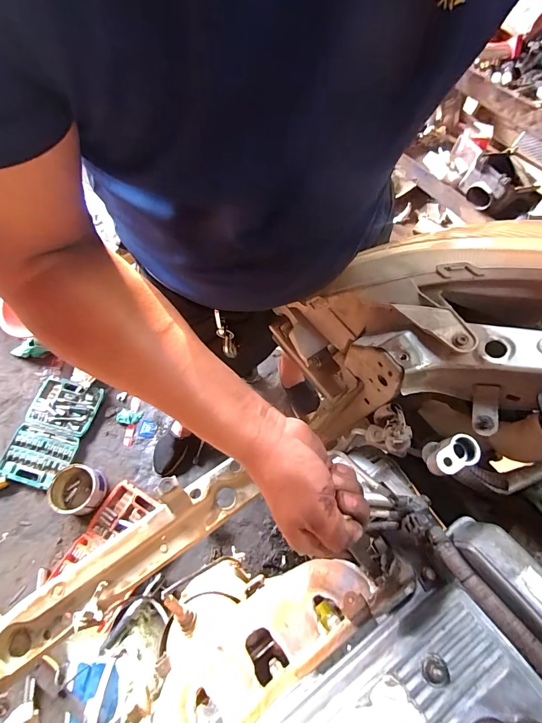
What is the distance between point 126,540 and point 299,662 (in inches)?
18.60

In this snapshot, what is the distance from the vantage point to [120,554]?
0.720 m

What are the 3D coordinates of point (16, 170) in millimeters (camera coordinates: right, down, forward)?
(-144, -108, 205)

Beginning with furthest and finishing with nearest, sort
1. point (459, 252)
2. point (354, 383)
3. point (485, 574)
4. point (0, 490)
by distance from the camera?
point (0, 490) > point (354, 383) > point (459, 252) > point (485, 574)

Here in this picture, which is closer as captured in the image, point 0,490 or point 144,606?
point 144,606

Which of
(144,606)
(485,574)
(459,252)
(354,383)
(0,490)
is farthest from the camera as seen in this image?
(0,490)

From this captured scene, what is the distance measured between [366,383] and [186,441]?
0.982 m

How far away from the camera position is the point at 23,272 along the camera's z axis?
269 millimetres

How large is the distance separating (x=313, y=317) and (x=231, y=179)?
279 mm

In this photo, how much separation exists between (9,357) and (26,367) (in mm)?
142

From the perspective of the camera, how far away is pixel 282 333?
0.541 metres

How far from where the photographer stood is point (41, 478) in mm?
1275

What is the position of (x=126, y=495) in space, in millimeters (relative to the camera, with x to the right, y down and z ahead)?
(-495, 459, 1234)

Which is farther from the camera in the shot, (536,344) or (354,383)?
(354,383)

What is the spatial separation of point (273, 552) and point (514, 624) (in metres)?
0.993

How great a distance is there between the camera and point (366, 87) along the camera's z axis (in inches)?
8.27

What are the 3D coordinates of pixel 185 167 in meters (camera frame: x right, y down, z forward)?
(-0.055, -0.124, 0.230)

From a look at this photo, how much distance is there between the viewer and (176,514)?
75.1 centimetres

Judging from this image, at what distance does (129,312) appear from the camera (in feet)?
0.999

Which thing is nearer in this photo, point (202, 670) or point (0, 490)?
point (202, 670)

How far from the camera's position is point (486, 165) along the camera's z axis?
1.116m

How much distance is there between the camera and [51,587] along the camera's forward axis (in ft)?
2.296

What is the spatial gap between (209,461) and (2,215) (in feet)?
3.799
